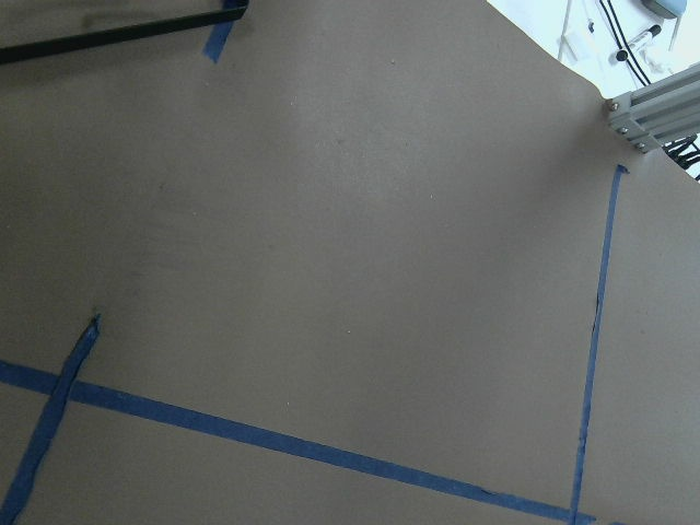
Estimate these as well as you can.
The spot at (114,498) is at a depth of 0.259 meters.
The distance between the lens and the spot at (276,34) is 0.340 meters.
From the look of it, the spot at (494,21) is 0.454 meters from the camera.
Along the camera's viewing axis, the spot at (575,116) is 0.496 meters out.
The spot at (494,21) lies at a distance from the spot at (240,252) of about 0.322 meters.
